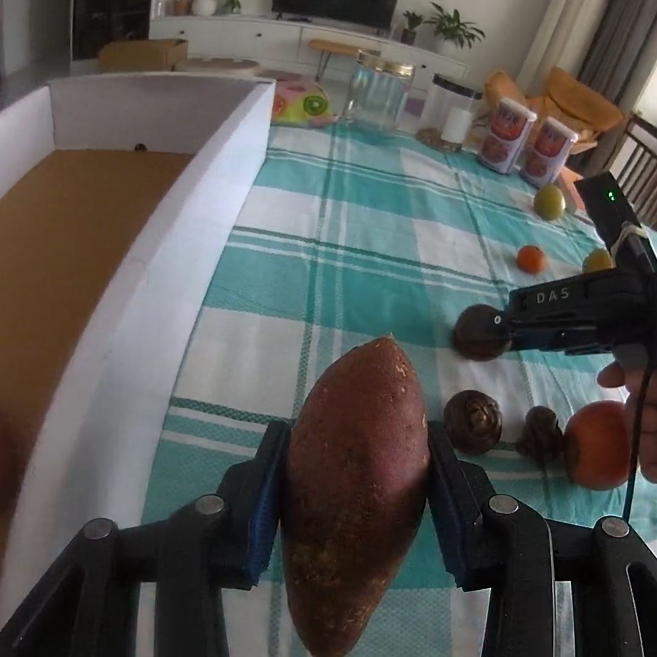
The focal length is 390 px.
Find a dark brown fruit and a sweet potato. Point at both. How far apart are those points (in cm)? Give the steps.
Dark brown fruit: pixel (473, 339), depth ≈ 28.8 cm
Sweet potato: pixel (355, 475), depth ≈ 8.5 cm
Gap across the image ≈ 9.7 cm
Depth gap = 28.8 - 8.5 = 20.3 cm
Distance = sqrt(gap across the image^2 + depth gap^2) = sqrt(9.7^2 + 20.3^2) = 22.5 cm
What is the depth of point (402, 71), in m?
0.461
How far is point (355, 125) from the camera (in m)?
0.537
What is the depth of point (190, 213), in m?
0.192
